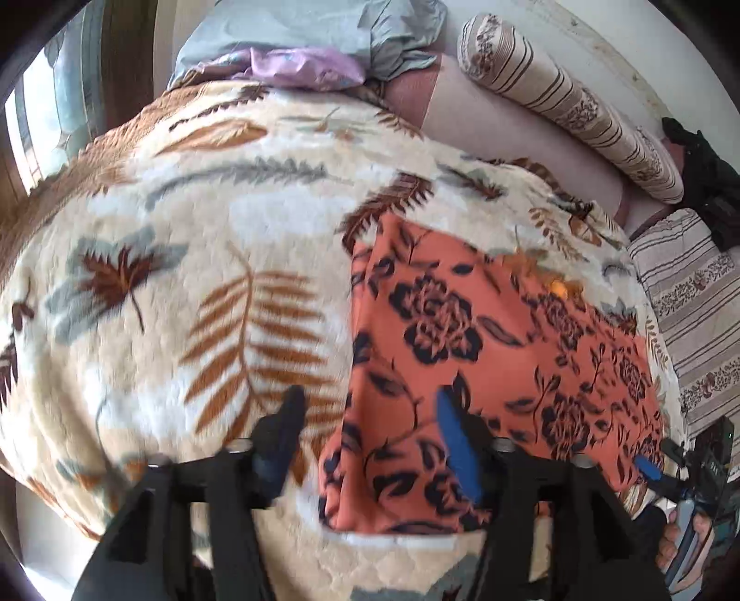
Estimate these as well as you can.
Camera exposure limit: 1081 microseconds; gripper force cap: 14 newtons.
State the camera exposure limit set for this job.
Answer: The camera exposure limit is 1081 microseconds.
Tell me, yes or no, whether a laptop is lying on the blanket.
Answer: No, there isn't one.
Is it point (136, 391) or point (365, 248) that's closer to the camera? Format: JSON
Answer: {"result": "point (136, 391)"}
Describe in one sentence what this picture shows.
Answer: A folded fabric with a dark floral print lies on a leaf-patterned blanket, with robot grippers at the bottom edge and striped cushions and other fabrics around the back.
Which would the camera see as farther away: the cream leaf-patterned blanket located at (185, 259) or point (514, 313)? Format: JSON
Answer: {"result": "point (514, 313)"}
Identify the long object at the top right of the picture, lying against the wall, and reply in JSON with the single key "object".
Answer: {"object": "striped bolster cushion"}
